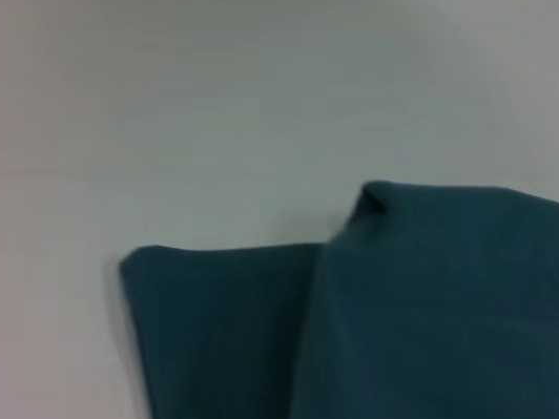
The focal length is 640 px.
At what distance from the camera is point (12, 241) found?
30.9cm

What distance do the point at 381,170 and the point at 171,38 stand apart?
0.772 ft

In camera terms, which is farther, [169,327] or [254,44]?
[254,44]

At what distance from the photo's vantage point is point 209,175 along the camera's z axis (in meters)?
0.390

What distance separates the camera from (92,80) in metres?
0.463

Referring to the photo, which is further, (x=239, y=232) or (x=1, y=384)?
(x=239, y=232)

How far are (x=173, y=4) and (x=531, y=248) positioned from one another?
0.424m

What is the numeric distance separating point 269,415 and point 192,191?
156 millimetres

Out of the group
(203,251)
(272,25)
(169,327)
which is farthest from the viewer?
(272,25)

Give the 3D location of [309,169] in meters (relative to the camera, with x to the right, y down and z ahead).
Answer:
(0.019, -0.026, 0.419)

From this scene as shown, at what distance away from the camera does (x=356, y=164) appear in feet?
1.429

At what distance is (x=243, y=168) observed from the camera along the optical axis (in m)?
0.405

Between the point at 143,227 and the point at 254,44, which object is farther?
the point at 254,44

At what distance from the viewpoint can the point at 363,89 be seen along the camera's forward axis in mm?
540

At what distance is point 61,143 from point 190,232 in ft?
0.361

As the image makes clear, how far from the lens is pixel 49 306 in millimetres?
280

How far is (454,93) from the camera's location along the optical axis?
571 millimetres

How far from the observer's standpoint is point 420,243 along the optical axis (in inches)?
12.90

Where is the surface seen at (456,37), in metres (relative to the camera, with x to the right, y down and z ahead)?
(0.188, -0.184, 0.700)

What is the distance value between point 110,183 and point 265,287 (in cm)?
11.6

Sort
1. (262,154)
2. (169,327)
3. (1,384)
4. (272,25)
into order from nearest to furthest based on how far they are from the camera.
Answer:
1. (1,384)
2. (169,327)
3. (262,154)
4. (272,25)

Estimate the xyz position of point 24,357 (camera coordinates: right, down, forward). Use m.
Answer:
(-0.103, 0.060, 0.256)

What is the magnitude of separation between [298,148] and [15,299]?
0.221 metres
